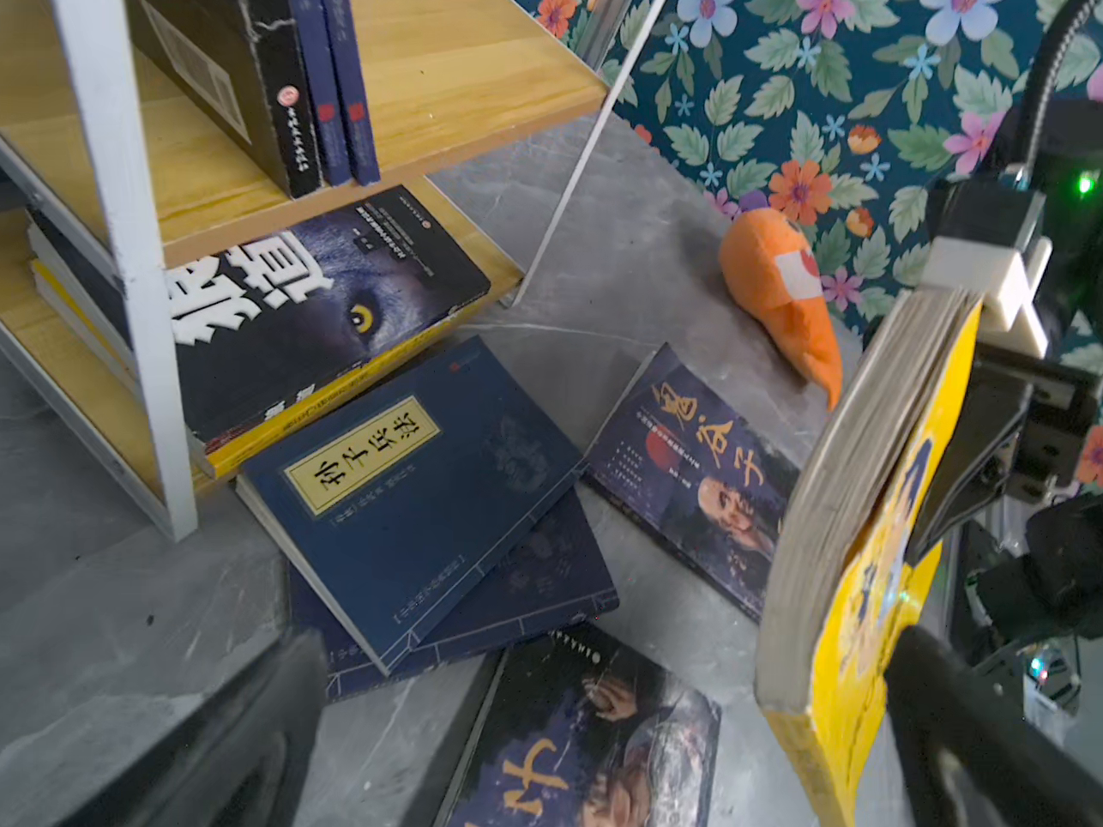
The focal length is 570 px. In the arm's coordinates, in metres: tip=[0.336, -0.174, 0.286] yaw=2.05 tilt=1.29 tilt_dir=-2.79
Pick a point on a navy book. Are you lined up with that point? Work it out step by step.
Navy book: pixel (399, 495)
Going straight down, the gripper lands: below the picture
Gap right in the picture ≈ -0.027 m
Gap up in the picture ≈ 0.154 m
Picture right, in the arm's axes = (cos(yaw), sin(yaw)) = (cos(2.05), sin(2.05)) = (-0.461, 0.887)
Picture up, in the arm's axes = (-sin(yaw), cos(yaw)) = (-0.887, -0.461)
Move = gap right · picture right + gap up · picture up = -0.027 · (-0.461, 0.887) + 0.154 · (-0.887, -0.461) = (-0.124, -0.095) m
Goal = tip + move = (0.336, -0.174) + (-0.124, -0.095) = (0.212, -0.269) m
Distance to move = √((-0.124)² + (-0.095)²) = 0.156 m
Lined up (within 0.02 m)? 0.156 ≥ 0.02, so no
